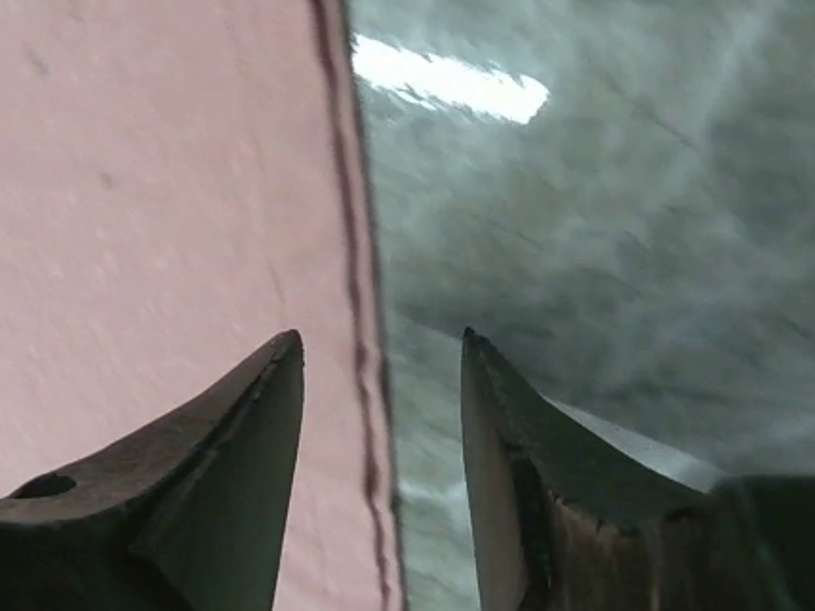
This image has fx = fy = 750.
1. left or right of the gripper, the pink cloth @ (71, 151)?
Left.
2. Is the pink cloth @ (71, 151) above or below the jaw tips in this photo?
Above.
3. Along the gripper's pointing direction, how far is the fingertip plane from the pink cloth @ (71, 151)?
Approximately 60mm.
